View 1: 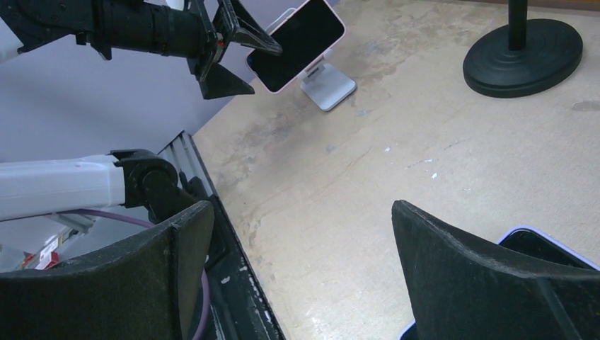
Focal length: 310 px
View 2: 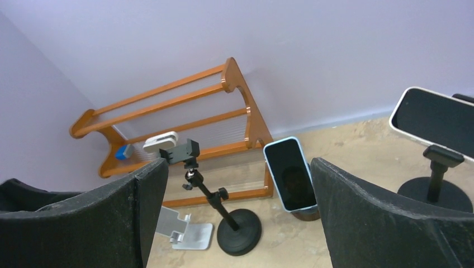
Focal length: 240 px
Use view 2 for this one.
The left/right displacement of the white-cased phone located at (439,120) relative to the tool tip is 24.9 cm right.
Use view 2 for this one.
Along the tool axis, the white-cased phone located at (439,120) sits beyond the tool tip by 12.3 cm.
